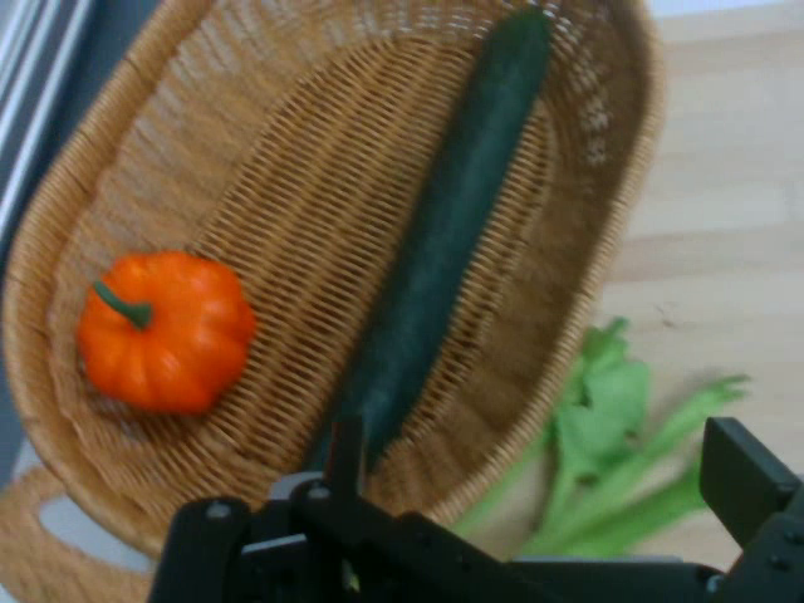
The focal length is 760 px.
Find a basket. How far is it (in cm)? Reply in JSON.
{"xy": [260, 135], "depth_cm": 44.0}
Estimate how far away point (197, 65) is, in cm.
42.3
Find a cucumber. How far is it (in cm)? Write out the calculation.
Pixel: (381, 386)
Edge pixels: (406, 231), (470, 258)
Apparent span = √((470 - 406)² + (258 - 231)²) = 69 px
Physical span ≈ 3.4 cm
Depth = focal length · physical span / apparent span = 760 · 3.4 / 69 = 37.4 cm
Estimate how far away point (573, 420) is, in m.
0.352
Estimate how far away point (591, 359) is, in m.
0.360
